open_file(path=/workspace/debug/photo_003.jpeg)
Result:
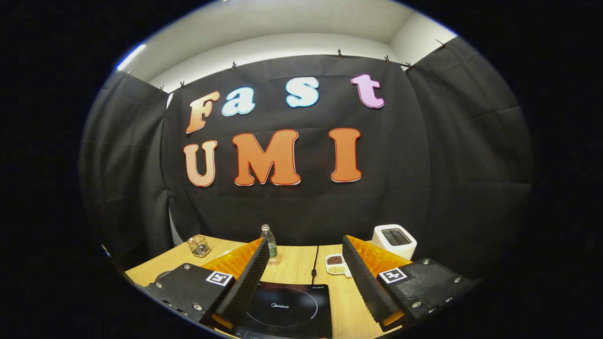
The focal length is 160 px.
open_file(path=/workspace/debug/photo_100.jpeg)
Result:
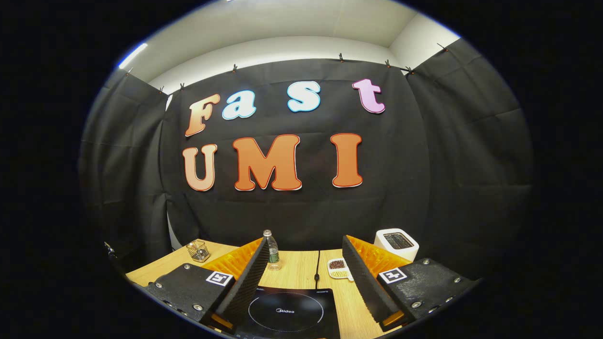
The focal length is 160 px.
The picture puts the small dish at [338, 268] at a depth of 471 mm.
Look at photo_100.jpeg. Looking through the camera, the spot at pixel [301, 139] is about 747 mm away.
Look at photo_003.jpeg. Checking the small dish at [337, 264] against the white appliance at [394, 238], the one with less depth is the white appliance.
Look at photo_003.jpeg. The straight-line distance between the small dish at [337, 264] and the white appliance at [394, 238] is 250 mm.
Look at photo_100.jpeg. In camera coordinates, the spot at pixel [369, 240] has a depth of 702 mm.
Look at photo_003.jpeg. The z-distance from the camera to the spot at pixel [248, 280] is 73 mm.
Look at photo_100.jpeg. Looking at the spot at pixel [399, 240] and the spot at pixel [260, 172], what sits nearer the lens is the spot at pixel [399, 240].
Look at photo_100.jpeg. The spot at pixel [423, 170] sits 689 mm from the camera.
